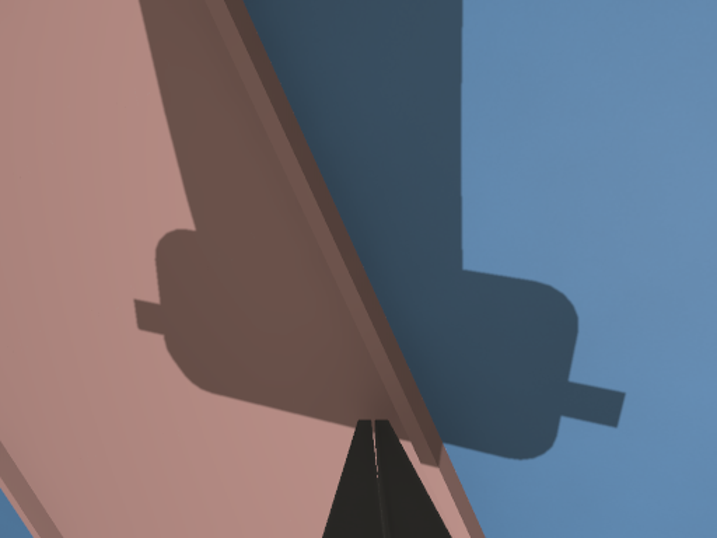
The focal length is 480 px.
The spot at pixel (324, 154) lies at roughly 13.4 centimetres from the camera.
Relative to the camera, the spot at pixel (269, 477) sits at a depth of 17.6 centimetres.
Looking at the spot at pixel (130, 509) and the spot at pixel (346, 440), the camera sits closer to the spot at pixel (346, 440).
Between the tray @ (179, 287) and the spot at pixel (284, 49), the one that lies farther from the camera is the tray @ (179, 287).
From the lens, the spot at pixel (17, 283) is about 18.4 centimetres away.
